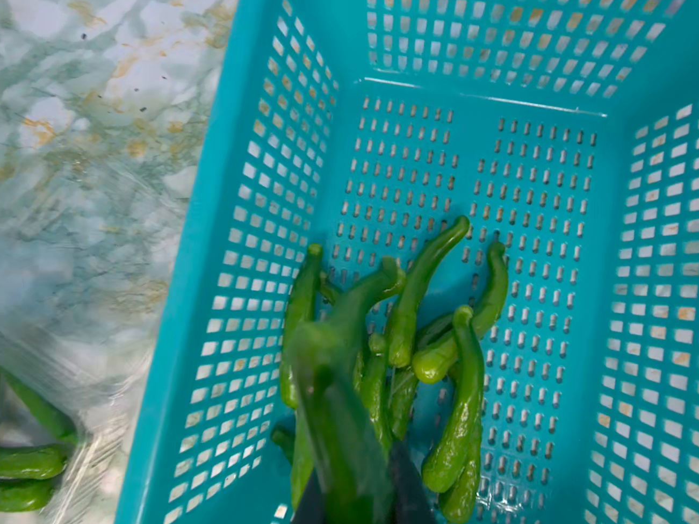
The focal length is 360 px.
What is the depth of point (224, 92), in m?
0.169
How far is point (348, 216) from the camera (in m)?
0.258
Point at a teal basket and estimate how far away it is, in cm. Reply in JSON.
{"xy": [597, 97], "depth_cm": 23.9}
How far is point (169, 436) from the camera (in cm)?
15.9
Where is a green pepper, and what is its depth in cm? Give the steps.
Pixel: (401, 329)
Endpoints: (389, 362), (449, 227)
Size in the image = sqrt((449 - 389)^2 + (362 - 227)^2) = 148 px
Physical size ≈ 9.1 cm
Depth = focal length * physical size / size in the image = 360 * 9.1 / 148 = 22.1 cm
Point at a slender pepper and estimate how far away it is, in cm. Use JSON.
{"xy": [444, 464], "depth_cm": 19.9}
